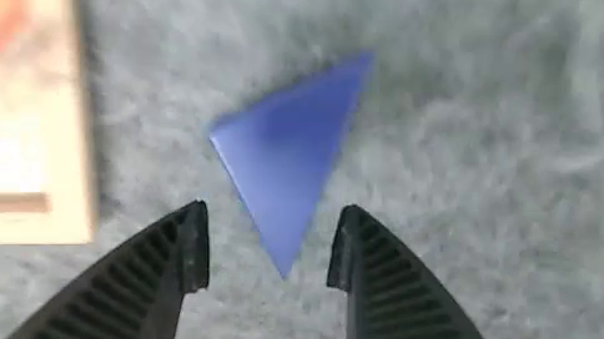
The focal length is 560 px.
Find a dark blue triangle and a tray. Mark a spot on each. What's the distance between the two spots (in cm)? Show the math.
Dark blue triangle: pixel (290, 145), depth ≈ 15.3 cm
Tray: pixel (70, 81), depth ≈ 14.5 cm
Offset across the image ≈ 5.9 cm
Depth offset = 15.3 - 14.5 = 0.8 cm
Straight-line distance = √(offset across the image² + depth offset²) = √(5.9² + 0.8²) = 6.0 cm
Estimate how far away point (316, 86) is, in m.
0.149
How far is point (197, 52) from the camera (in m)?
0.151
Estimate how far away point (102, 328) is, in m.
0.091
